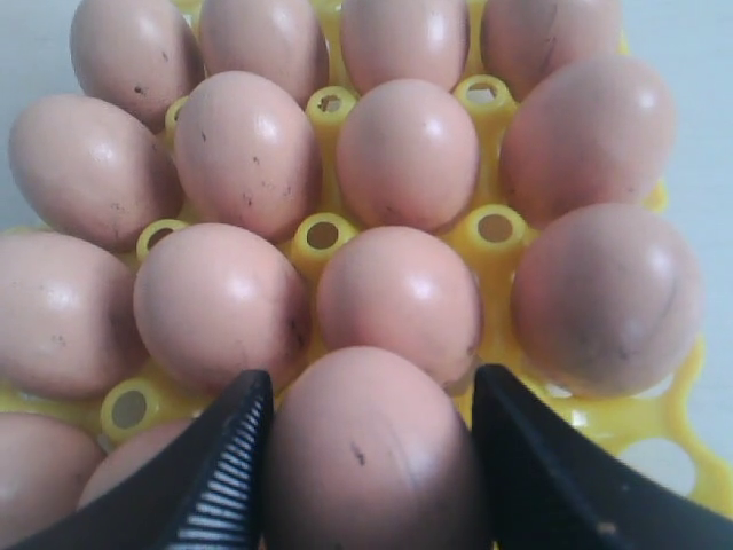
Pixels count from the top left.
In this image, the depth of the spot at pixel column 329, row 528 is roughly 8.7 cm.
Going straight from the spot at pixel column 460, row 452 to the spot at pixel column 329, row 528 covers 2.4 cm.
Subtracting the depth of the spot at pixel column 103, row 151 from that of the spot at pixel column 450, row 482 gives -7.2 cm.
